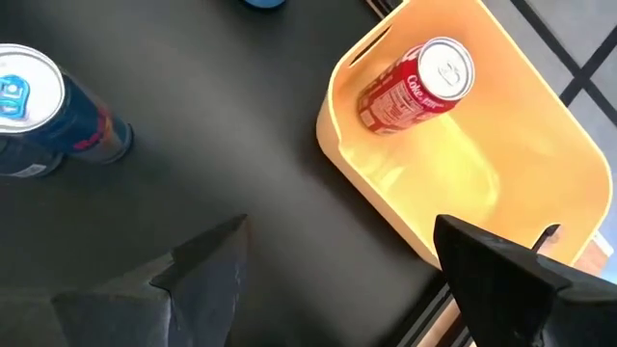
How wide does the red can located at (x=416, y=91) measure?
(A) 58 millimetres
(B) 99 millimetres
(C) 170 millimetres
(A) 58 millimetres
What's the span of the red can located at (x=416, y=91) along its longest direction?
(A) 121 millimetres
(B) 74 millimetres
(A) 121 millimetres
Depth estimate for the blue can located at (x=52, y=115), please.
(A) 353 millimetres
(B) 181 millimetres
(B) 181 millimetres
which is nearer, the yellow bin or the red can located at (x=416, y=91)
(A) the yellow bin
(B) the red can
(B) the red can
